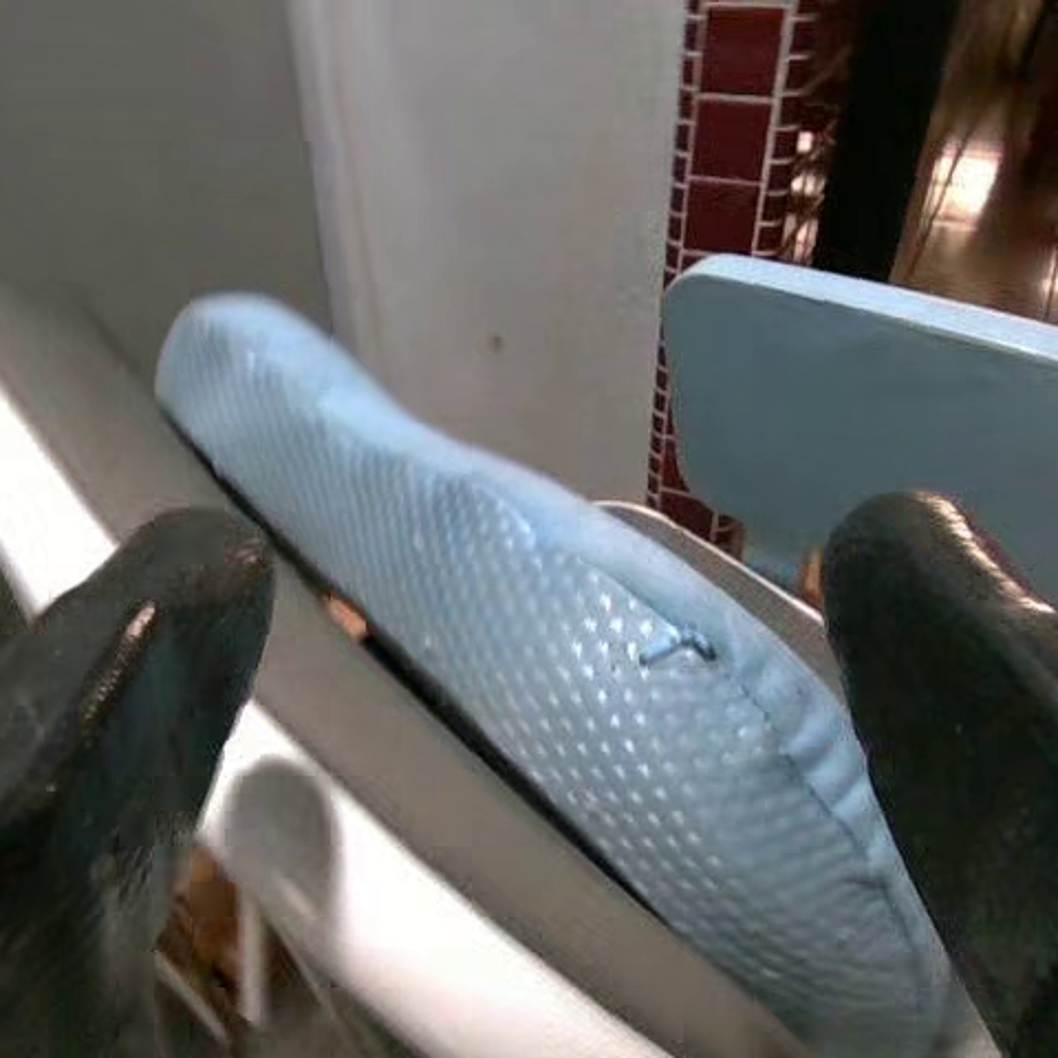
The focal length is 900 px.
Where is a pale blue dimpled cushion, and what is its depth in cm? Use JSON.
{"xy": [538, 642], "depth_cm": 22.8}
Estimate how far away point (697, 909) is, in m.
0.207
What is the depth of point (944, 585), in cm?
7.9
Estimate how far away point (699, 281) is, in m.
0.515
